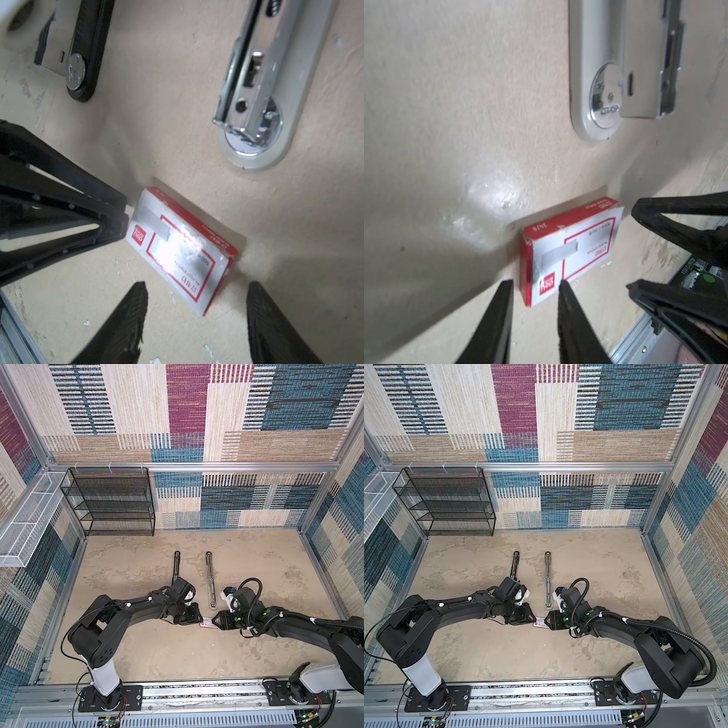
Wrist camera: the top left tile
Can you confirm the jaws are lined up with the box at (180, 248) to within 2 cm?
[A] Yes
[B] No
A
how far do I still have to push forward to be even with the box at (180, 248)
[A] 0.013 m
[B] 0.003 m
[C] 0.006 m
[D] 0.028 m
D
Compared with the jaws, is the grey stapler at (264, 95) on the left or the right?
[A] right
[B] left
A
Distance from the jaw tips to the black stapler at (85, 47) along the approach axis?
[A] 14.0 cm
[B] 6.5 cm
A
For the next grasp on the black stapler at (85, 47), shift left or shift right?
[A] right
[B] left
B
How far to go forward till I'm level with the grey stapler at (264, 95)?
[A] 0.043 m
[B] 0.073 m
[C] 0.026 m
C
